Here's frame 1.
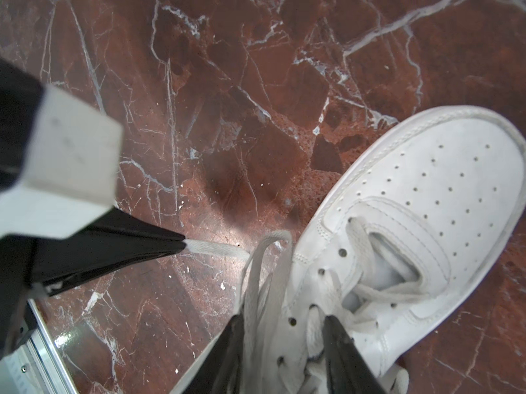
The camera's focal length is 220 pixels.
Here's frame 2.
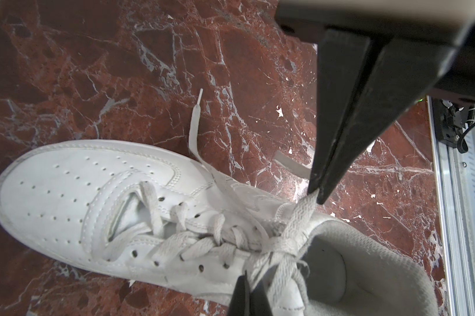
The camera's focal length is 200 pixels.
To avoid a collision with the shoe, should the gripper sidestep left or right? Right.
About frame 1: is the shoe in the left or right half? Right.
